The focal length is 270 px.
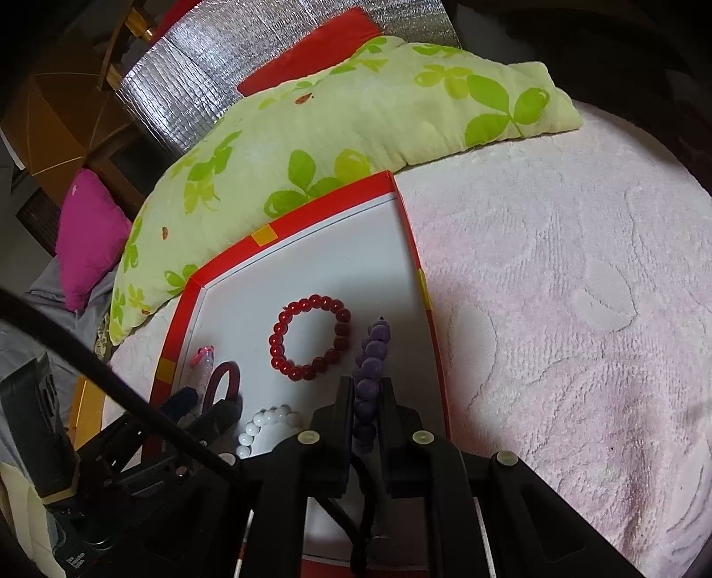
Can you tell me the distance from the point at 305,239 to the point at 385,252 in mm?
91

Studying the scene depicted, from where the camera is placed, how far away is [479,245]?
17.1 centimetres

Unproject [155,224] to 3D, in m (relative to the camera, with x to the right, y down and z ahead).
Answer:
(-0.306, -0.131, 0.307)

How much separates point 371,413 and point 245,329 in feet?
0.50

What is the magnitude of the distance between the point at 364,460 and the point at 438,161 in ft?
0.88

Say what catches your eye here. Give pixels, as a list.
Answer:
- purple bead bracelet [372,365]
- red bead bracelet [309,336]
- white bead bracelet [267,420]
- maroon hair tie [222,382]

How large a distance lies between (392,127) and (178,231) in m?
0.29

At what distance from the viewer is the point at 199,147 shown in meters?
0.34

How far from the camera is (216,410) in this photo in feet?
0.51

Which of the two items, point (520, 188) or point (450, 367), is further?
point (520, 188)

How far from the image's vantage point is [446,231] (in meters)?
0.19

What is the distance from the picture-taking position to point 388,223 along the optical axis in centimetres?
20.8

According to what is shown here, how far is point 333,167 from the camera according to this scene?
24.0 cm

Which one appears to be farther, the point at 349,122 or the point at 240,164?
the point at 240,164

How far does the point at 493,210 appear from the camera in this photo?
181mm

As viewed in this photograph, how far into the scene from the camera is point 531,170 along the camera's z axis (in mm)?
186

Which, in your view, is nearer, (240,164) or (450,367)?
(450,367)

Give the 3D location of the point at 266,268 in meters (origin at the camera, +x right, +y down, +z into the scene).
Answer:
(-0.091, -0.043, 0.252)
